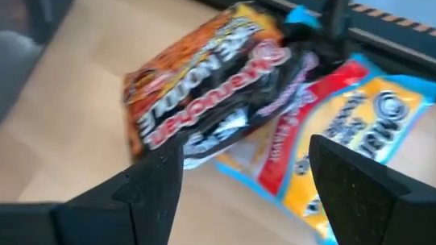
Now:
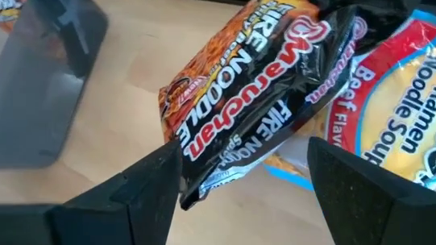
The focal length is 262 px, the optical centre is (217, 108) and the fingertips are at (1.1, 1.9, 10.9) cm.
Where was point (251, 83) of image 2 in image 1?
[216, 88]
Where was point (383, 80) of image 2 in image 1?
[320, 105]
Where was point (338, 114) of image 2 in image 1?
[282, 127]
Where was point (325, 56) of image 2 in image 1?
[281, 78]
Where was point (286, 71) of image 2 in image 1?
[247, 85]
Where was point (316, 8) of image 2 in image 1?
[280, 34]
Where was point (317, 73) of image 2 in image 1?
[271, 92]
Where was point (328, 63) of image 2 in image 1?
[282, 85]
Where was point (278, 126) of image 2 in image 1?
[233, 130]
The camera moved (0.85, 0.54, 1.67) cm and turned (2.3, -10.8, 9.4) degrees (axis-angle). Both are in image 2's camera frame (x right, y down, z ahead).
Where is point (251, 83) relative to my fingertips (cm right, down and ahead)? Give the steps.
Same point in image 1: (216, 88)
Lens distortion: small
With the camera's turn undone = (216, 88) rotated by (-2.3, 10.8, -9.4) degrees = (263, 95)
Shift in x = 263 - 251 = 12 px
Pixels from centre = 263 - 217 = 46 px
Depth = (focal length * move right - pixels from centre * move ahead) / shift = (262 * 0.85 - 46 * 1.67) / 12 = (222.7 - 76.82) / 12 = 145.88 / 12 = 12.2 cm
Right of the camera = (x - centre x) * depth / focal length = (251 - 217) * 12.2 / 262 = 1.6 cm
Down from the camera = (y - centre y) * depth / focal length = (83 - 108) * 12.2 / 262 = -1.2 cm
Offset = (right, down, depth) - fingertips = (1.6, -1.2, 12.2) - (1.1, 1.9, 10.9) = (0.5, -3.1, 1.3) cm
Between the fingers? no
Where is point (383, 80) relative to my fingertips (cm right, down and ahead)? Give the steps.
Same point in image 1: (320, 105)
Lens distortion: small
With the camera's turn undone = (320, 105) rotated by (-2.3, 10.8, -9.4) degrees = (381, 93)
Shift in y = 93 - 80 = 13 px
Pixels from centre = 93 - 108 = -15 px
Depth = (focal length * move down - pixels from centre * move ahead) / shift = (262 * 0.54 - (-15) * 1.67) / 13 = (141.48 - (-25.05)) / 13 = 166.53 / 13 = 12.8 cm
Right of the camera = (x - centre x) * depth / focal length = (383 - 217) * 12.8 / 262 = 8.1 cm
Down from the camera = (y - centre y) * depth / focal length = (80 - 108) * 12.8 / 262 = -1.4 cm
Offset = (right, down, depth) - fingertips = (8.1, -1.4, 12.8) - (1.1, 1.9, 10.9) = (7.0, -3.3, 1.9) cm
Between the fingers? no
